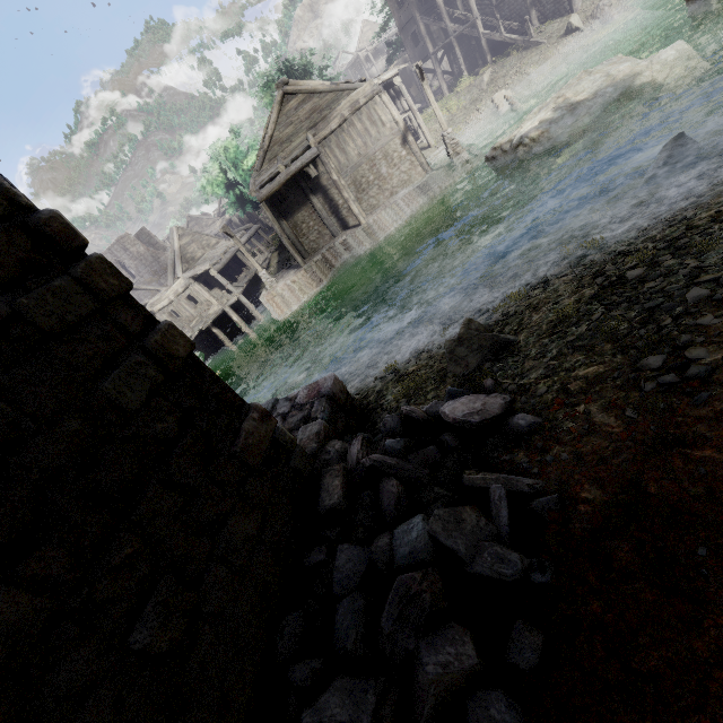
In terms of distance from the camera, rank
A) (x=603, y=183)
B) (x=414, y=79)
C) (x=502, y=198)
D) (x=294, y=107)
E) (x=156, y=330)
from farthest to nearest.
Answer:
(x=414, y=79)
(x=294, y=107)
(x=502, y=198)
(x=603, y=183)
(x=156, y=330)

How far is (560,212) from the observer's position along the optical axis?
34.5 feet

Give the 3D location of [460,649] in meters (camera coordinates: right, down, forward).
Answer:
(0.65, 1.90, 2.39)

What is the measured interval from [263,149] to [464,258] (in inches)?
646

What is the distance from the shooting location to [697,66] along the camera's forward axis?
463 inches

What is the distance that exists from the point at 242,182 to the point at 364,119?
2440 centimetres

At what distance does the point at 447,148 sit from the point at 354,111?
6.02 m

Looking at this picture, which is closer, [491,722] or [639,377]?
[491,722]

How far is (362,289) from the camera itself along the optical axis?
17719mm

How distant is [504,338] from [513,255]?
491 cm

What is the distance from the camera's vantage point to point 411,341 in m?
9.50

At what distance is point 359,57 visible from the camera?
62.0 meters

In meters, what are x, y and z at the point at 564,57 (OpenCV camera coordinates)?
(12.54, -18.83, 22.36)

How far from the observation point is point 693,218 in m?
5.87

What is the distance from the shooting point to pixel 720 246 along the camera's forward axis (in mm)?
4785

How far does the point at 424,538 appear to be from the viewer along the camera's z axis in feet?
9.97

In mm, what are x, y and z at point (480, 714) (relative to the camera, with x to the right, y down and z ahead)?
(715, 2117, 2168)

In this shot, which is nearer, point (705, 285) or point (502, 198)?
point (705, 285)

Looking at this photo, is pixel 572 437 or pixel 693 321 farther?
pixel 693 321

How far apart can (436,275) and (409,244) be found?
595 cm

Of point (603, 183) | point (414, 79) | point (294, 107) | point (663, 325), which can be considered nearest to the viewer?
point (663, 325)

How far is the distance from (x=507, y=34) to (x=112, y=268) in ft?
114

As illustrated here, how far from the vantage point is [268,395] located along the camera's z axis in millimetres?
14664
